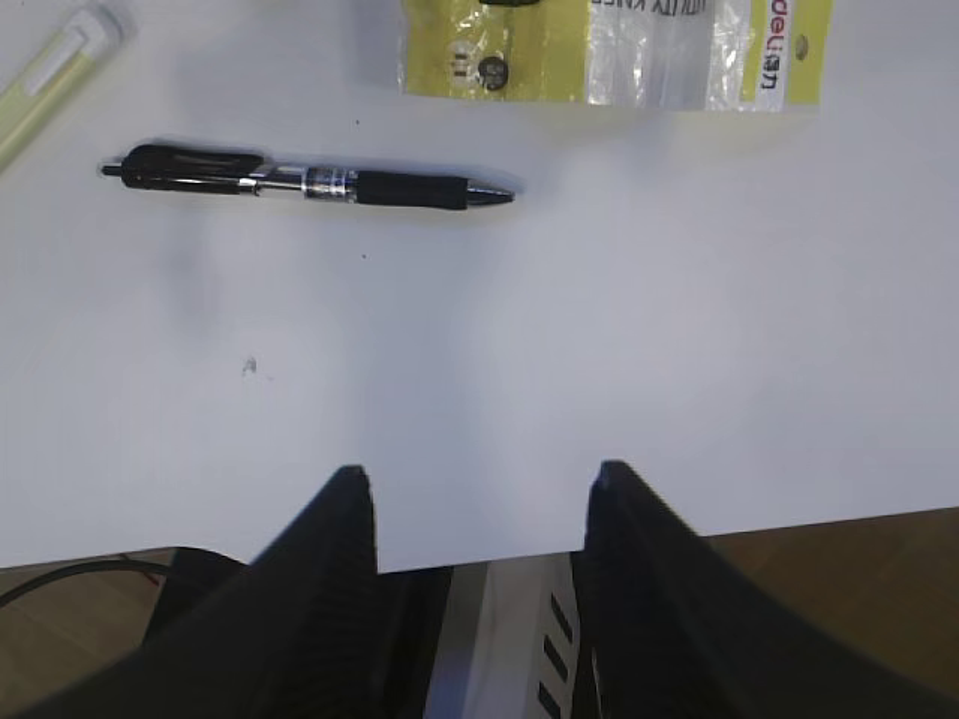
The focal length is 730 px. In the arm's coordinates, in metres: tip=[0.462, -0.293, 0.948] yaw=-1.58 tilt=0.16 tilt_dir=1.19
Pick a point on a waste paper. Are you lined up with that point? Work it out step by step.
Waste paper: at (609, 54)
Going straight down, the gripper lands at: (528, 250)
Offset right in the picture: about 0.023 m
Offset up in the picture: about 0.065 m
Picture right, in the arm's axes = (cos(yaw), sin(yaw)) = (cos(-1.58), sin(-1.58)) = (-0.009, -1.000)
Picture up, in the arm's axes = (-sin(yaw), cos(yaw)) = (1.000, -0.009)
Move = offset right * picture right + offset up * picture up = 0.023 * (-0.009, -1.000) + 0.065 * (1.000, -0.009) = (0.065, -0.024) m
New position = tip + move = (0.462, -0.293) + (0.065, -0.024) = (0.527, -0.317) m
Distance to move = sqrt(0.065^2 + (-0.024)^2) = 0.069 m
Lined up (within 0.02 m)? 0.069 >= 0.02, so no
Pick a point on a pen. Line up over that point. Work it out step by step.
Pen: at (306, 180)
Going straight down, the gripper lands at: (528, 250)
Offset right in the picture: about -0.077 m
Offset up in the picture: about 0.023 m
Picture right, in the arm's axes = (cos(yaw), sin(yaw)) = (cos(-1.58), sin(-1.58)) = (-0.009, -1.000)
Picture up, in the arm's axes = (-sin(yaw), cos(yaw)) = (1.000, -0.009)
Move = offset right * picture right + offset up * picture up = -0.077 * (-0.009, -1.000) + 0.023 * (1.000, -0.009) = (0.024, 0.077) m
New position = tip + move = (0.462, -0.293) + (0.024, 0.077) = (0.486, -0.216) m
Distance to move = sqrt(0.024^2 + 0.077^2) = 0.081 m
Lined up to begin with (within 0.02 m)? 0.081 >= 0.02, so no
